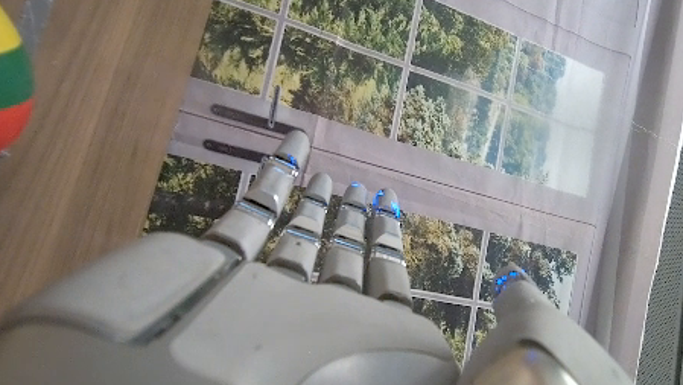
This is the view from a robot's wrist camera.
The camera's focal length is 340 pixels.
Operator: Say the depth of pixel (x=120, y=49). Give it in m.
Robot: It's about 0.324 meters away.
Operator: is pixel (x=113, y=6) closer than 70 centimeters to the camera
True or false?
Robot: True.
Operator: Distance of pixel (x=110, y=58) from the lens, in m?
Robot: Somewhere near 0.313 meters.
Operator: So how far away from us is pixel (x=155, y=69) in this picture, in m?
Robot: It's about 0.395 meters away.
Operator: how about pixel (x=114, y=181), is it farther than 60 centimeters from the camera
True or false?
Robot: False.
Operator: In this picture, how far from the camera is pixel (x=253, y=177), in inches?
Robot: About 19.8 inches.
